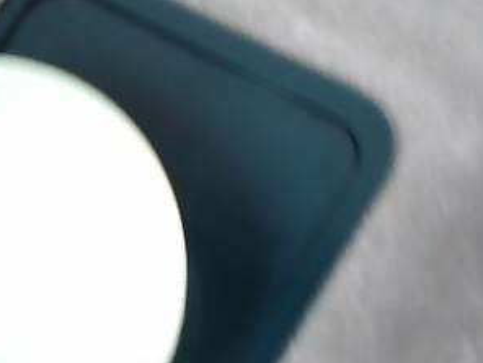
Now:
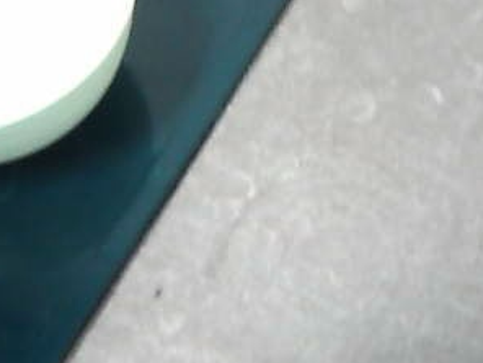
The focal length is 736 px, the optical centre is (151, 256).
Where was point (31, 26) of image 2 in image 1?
[54, 244]
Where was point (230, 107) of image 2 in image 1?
[294, 350]
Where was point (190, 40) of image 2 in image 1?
[247, 254]
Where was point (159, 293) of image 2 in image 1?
out of view
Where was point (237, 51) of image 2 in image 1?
[306, 280]
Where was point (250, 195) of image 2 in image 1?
out of view
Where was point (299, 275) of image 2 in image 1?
out of view
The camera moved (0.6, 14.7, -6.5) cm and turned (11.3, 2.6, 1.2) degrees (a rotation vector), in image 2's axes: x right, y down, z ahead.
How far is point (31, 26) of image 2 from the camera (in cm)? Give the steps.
Same point in image 1: (54, 244)
Lens distortion: small
Without the rotation = (54, 244) rotated by (-11.3, -2.6, -1.2) degrees = (19, 394)
Shift in y = 394 - 26 = 368 px
Pixels from centre = 394 - 256 = 138 px
Depth = (focal length · move down - pixels from centre · move ahead) / shift = (736 · 14.7 - 138 · (-6.5)) / 368 = (10819.2 - (-897)) / 368 = 11716.2 / 368 = 31.8 cm
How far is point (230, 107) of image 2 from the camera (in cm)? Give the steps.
Same point in image 1: (294, 350)
Lens distortion: small
Without the rotation = (294, 350) rotated by (-11.3, -2.6, -1.2) degrees = (269, 499)
Shift in y = 499 - 107 = 392 px
Pixels from centre = 499 - 256 = 243 px
Depth = (focal length · move down - pixels from centre · move ahead) / shift = (736 · 14.7 - 243 · (-6.5)) / 392 = (10819.2 - (-1579.5)) / 392 = 12398.7 / 392 = 31.6 cm
